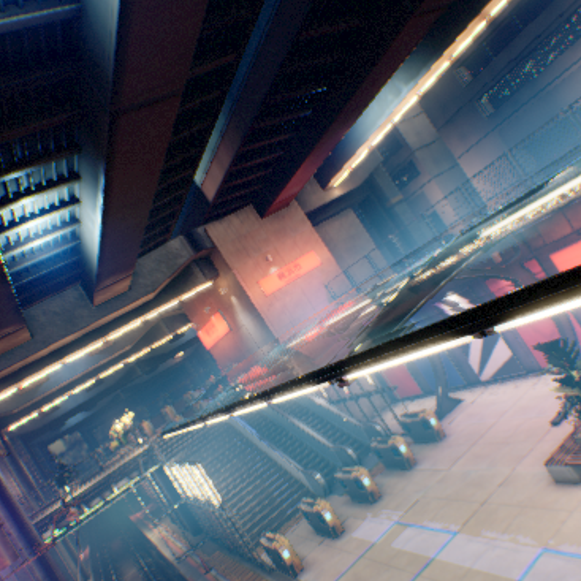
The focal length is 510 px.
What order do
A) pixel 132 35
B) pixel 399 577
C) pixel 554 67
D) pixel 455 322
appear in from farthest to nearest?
pixel 554 67 → pixel 399 577 → pixel 132 35 → pixel 455 322

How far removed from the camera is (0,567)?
1748cm

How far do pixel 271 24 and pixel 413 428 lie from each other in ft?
54.9

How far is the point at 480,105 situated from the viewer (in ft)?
135

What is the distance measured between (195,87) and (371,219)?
2376 cm

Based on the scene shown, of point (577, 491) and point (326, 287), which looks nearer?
point (577, 491)

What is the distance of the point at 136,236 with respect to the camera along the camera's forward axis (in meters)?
21.0

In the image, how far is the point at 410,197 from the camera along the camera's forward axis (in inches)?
1972

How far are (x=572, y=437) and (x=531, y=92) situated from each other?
102 feet

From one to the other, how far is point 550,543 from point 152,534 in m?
32.5

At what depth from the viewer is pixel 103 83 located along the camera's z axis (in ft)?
38.1

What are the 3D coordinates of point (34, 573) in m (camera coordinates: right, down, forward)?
(-11.63, 12.87, 22.31)

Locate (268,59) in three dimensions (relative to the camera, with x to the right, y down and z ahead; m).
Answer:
(-0.83, -8.43, 18.91)

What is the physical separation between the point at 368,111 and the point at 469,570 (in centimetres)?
2321

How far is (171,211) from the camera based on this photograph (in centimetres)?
2528

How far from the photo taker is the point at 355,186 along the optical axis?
35.7 m

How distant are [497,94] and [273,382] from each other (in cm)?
2848

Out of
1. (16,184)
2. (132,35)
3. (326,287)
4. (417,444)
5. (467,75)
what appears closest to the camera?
(132,35)

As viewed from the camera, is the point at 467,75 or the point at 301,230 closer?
the point at 301,230

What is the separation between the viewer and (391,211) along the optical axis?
122 feet

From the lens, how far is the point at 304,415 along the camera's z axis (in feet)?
94.3

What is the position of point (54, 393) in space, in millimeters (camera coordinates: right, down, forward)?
(-18169, 7979, 38466)

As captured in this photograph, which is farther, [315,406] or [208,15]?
[315,406]
